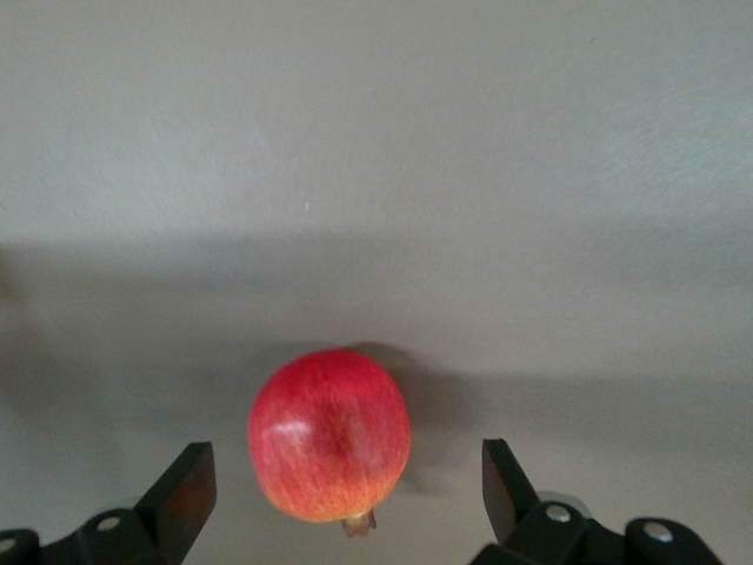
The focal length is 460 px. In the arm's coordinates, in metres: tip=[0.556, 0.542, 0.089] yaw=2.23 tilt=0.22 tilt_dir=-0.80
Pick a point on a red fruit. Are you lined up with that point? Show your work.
Red fruit: pixel (330, 433)
Spot straight below the gripper: (367, 417)
Offset right in the image ≈ -0.014 m
Offset up in the image ≈ -0.005 m
Image right, in the arm's axes = (cos(yaw), sin(yaw)) = (cos(2.23), sin(2.23)) = (-0.612, 0.790)
Image up, in the arm's axes = (-sin(yaw), cos(yaw)) = (-0.790, -0.612)
Move = offset right × image right + offset up × image up = -0.014 × (-0.612, 0.790) + (-0.005) × (-0.790, -0.612) = (0.013, -0.008) m
New position = tip + move = (0.556, 0.542) + (0.013, -0.008) = (0.569, 0.534) m
Length of the move = √(0.013² + (-0.008)²) = 0.015 m
Lined up (within 0.02 m)? 0.015 < 0.02, so yes
